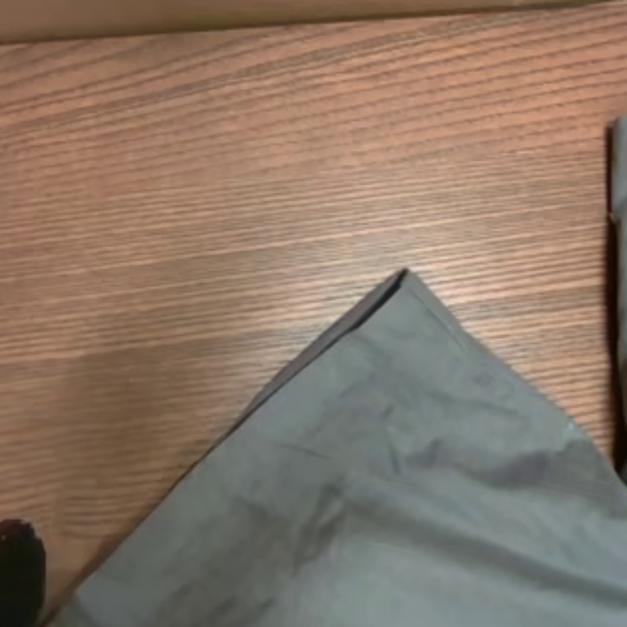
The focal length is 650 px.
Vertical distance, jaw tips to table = 0.235 m
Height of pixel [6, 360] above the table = 0.000 m
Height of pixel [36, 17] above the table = 0.018 m
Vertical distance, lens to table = 0.333 m
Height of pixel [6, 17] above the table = 0.020 m
